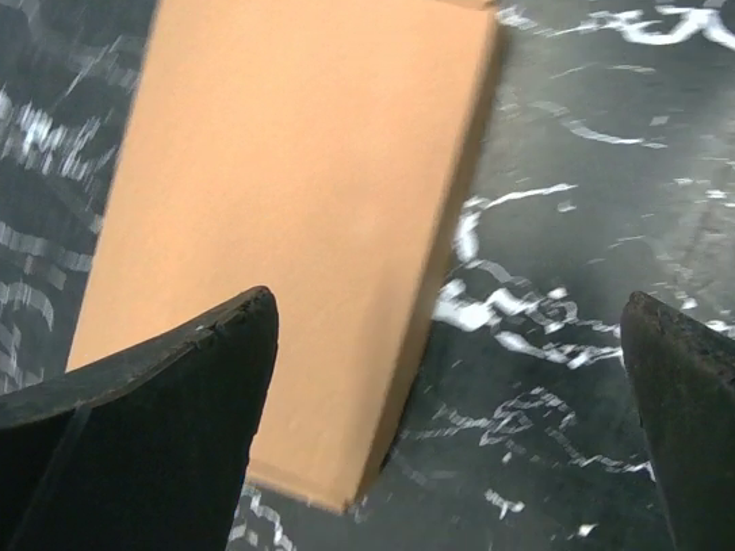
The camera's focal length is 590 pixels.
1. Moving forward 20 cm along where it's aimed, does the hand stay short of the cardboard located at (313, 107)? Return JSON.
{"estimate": false}
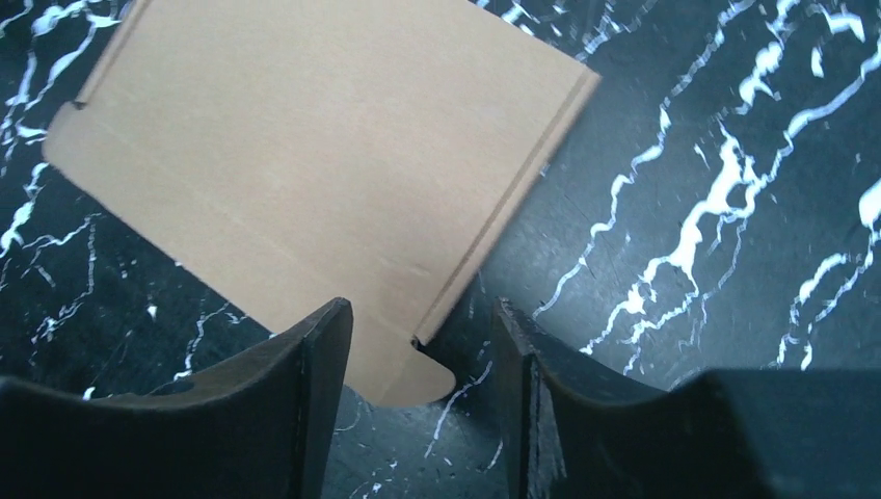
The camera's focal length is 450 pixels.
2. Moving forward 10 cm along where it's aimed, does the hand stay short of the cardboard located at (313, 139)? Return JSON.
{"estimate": false}
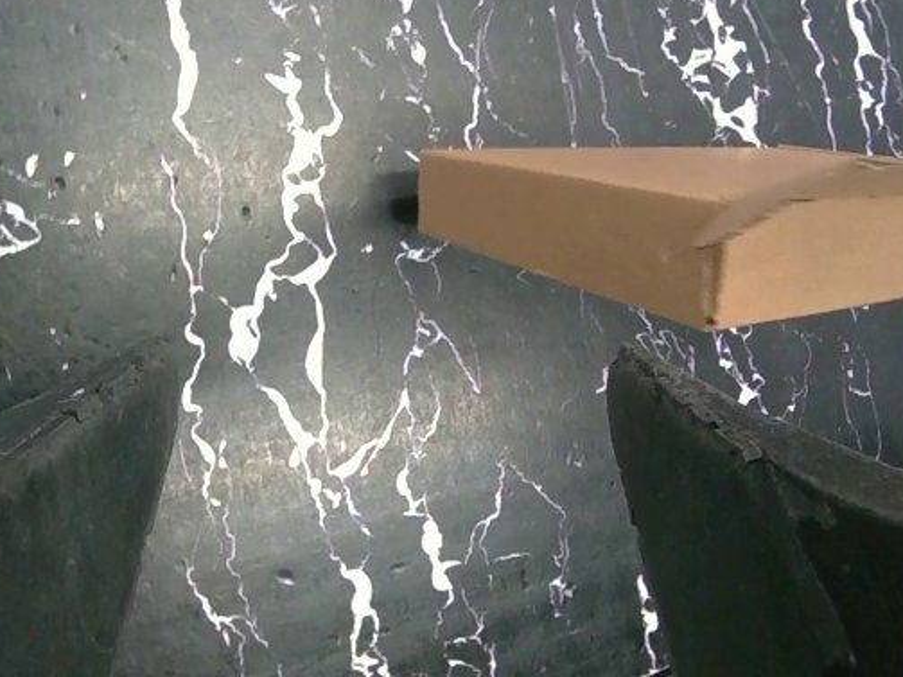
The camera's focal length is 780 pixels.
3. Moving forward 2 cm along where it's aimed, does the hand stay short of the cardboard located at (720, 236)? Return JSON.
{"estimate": true}
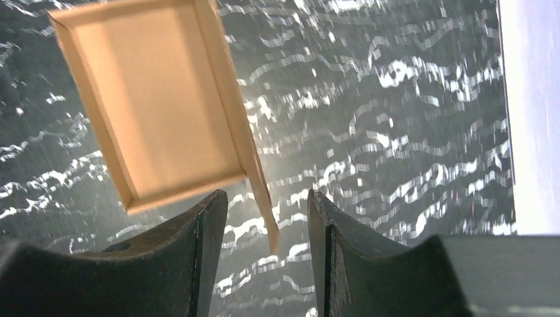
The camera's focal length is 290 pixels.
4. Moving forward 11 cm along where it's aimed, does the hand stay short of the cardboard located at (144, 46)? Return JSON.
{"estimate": true}
